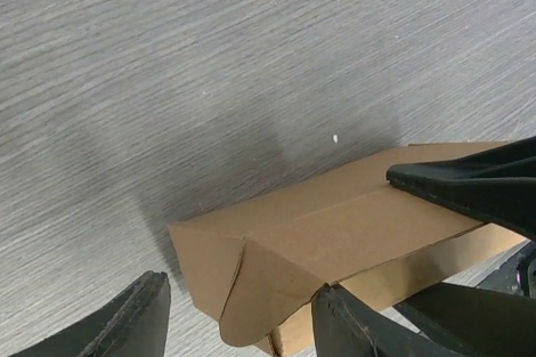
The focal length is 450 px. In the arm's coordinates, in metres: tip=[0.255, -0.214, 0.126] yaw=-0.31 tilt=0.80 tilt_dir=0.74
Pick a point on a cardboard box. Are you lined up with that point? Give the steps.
Cardboard box: at (257, 257)
Spot straight below the gripper: (146, 224)
Error right in the picture: about 0.013 m
Error up in the picture: about 0.004 m
Picture right, in the arm's axes = (cos(yaw), sin(yaw)) = (cos(-0.31), sin(-0.31)) = (0.952, -0.305)
Picture up, in the arm's axes = (-sin(yaw), cos(yaw)) = (0.305, 0.952)
Move = error right * picture right + error up * picture up = 0.013 * (0.952, -0.305) + 0.004 * (0.305, 0.952) = (0.014, 0.000) m
New position = tip + move = (0.255, -0.214) + (0.014, 0.000) = (0.269, -0.214) m
Length of the move = sqrt(0.014^2 + 0.000^2) = 0.014 m
Lined up (within 0.02 m)? 0.014 < 0.02, so yes
